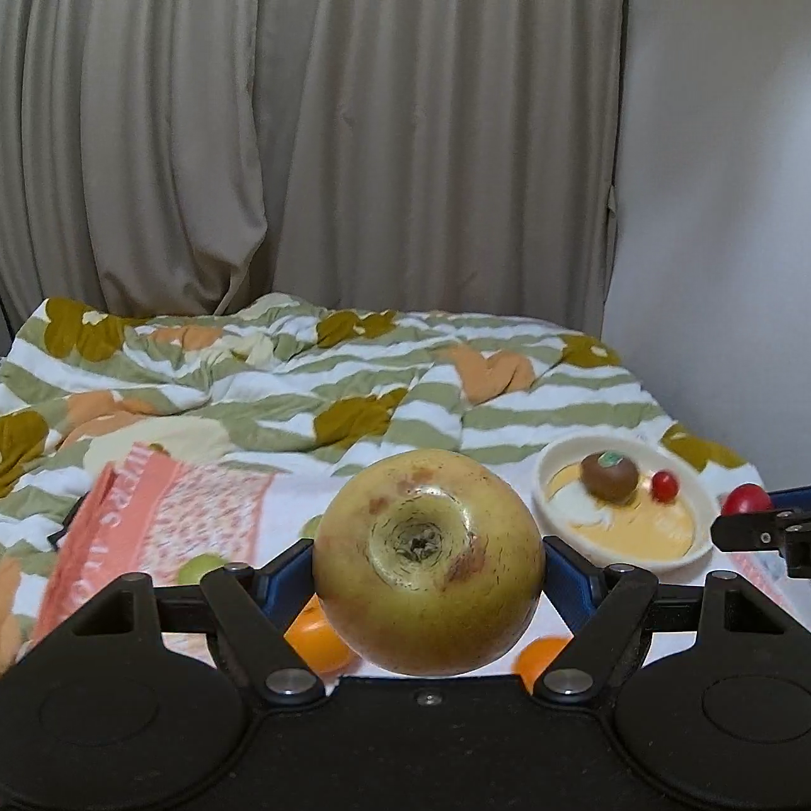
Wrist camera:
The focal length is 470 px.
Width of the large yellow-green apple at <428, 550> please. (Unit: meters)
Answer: ~0.064 m.
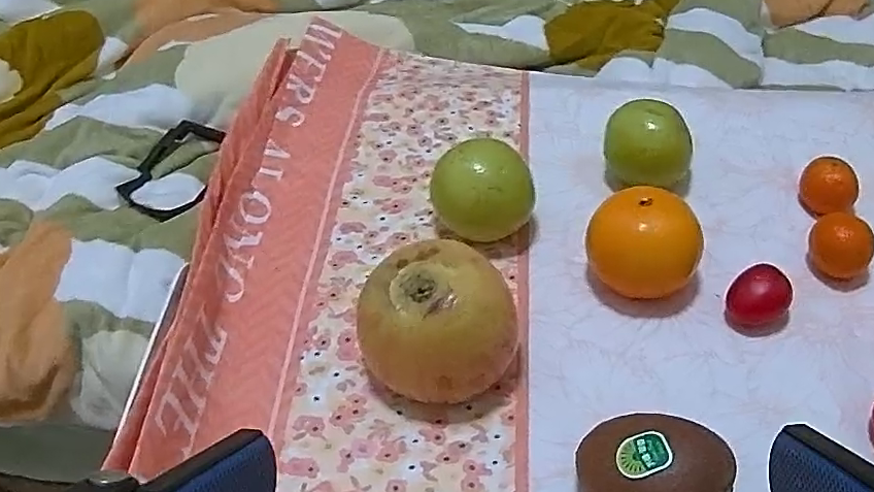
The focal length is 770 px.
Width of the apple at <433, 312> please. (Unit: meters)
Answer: ~0.067 m.
